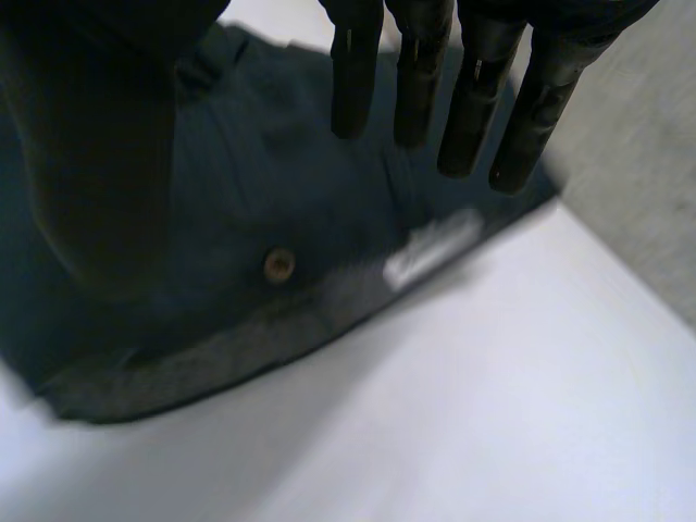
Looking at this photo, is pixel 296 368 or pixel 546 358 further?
pixel 546 358

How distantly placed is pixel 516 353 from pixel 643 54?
41.9 cm

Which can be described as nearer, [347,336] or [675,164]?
[347,336]

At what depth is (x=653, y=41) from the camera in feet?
1.749

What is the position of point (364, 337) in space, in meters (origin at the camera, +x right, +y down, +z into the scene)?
(0.020, 0.077, 0.413)

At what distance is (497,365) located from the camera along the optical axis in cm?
45.6

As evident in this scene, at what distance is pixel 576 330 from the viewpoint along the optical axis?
1.723 feet

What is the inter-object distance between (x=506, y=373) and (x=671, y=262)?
13.42 inches

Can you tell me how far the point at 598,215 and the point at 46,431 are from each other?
69.7 centimetres

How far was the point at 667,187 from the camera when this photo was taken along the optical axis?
22.49 inches

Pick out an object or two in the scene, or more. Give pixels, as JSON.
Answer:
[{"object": "white label", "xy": [433, 247]}, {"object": "button", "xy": [280, 263]}, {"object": "waistband", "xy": [278, 299]}]

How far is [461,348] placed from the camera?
0.451m

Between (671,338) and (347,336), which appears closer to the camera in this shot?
(347,336)

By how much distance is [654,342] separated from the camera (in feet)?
1.849

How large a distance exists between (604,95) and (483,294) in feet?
1.107

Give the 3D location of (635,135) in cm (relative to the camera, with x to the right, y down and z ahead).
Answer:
(39.4, -16.5, 57.3)

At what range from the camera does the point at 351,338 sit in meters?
0.406

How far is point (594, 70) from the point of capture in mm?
578
